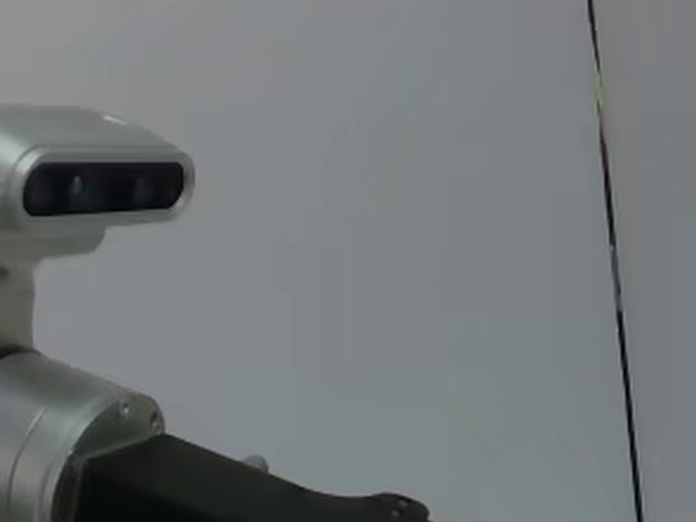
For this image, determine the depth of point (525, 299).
About 939 mm from the camera.
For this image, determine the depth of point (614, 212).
About 947 mm from the camera.
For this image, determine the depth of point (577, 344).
About 951 mm from the camera.
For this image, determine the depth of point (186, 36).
About 869 mm from the camera.
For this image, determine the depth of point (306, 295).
About 899 mm from the camera.
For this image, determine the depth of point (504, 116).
About 927 mm from the camera.
